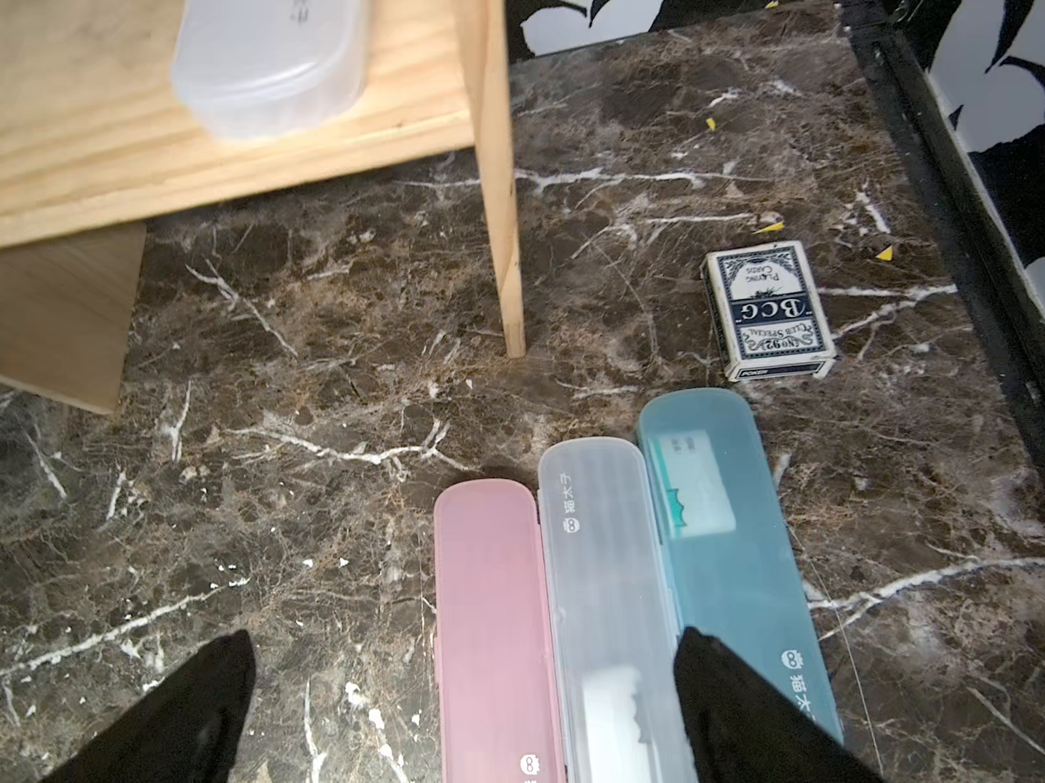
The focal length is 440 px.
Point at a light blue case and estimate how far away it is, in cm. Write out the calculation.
Location: (732, 569)
Endpoints: (672, 590), (794, 557)
Size in pixels = √((794 − 672)² + (590 − 557)²) = 126 px
Real size ≈ 7.7 cm
Depth = focal length × real size ÷ size in pixels = 440 × 7.7 ÷ 126 = 26.9 cm
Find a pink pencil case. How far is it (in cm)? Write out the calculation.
Location: (492, 645)
Endpoints: (436, 636), (549, 629)
Size in pixels = √((549 − 436)² + (636 − 629)²) = 113 px
Real size ≈ 7.7 cm
Depth = focal length × real size ÷ size in pixels = 440 × 7.7 ÷ 113 = 30.0 cm
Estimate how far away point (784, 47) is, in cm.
40.4
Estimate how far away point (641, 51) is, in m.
0.431
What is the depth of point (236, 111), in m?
0.167
